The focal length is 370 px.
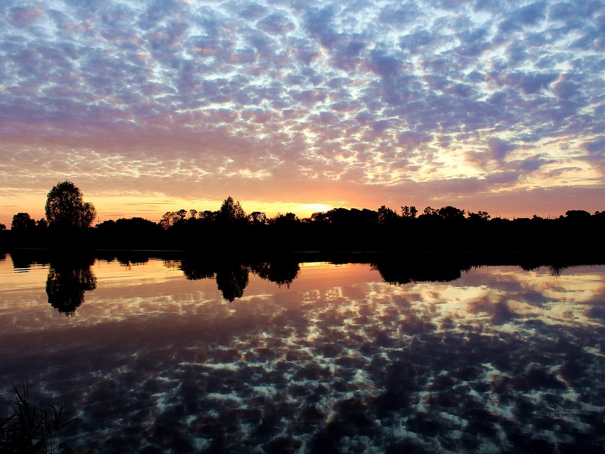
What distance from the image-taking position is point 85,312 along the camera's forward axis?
23167 mm

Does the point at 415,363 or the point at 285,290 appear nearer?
the point at 415,363

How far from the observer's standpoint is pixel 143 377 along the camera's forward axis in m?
13.1

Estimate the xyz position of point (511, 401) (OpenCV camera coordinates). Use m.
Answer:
(6.08, 5.11, 10.63)

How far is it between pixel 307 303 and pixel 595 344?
15.8 metres

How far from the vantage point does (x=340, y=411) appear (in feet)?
33.8

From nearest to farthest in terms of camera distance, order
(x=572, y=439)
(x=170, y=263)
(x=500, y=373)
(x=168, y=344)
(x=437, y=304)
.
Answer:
1. (x=572, y=439)
2. (x=500, y=373)
3. (x=168, y=344)
4. (x=437, y=304)
5. (x=170, y=263)

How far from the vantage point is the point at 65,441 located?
9102mm

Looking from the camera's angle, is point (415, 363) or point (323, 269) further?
point (323, 269)

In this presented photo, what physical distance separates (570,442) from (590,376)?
16.6 ft

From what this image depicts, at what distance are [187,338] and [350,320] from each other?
846cm

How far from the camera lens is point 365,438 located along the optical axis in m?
9.02

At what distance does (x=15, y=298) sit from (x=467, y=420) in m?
30.9

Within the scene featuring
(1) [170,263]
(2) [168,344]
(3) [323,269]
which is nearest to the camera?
(2) [168,344]

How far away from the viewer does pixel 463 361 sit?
13939mm

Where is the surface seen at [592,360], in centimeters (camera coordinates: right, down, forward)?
(1103, 510, 1372)

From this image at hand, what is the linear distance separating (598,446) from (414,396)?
4.44m

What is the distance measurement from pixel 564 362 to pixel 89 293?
31442mm

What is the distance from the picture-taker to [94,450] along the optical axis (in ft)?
28.4

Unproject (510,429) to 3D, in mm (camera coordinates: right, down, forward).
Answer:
(5251, 5102, 9206)

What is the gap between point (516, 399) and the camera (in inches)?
425

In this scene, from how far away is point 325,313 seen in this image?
2240cm

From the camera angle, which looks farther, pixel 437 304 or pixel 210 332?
pixel 437 304
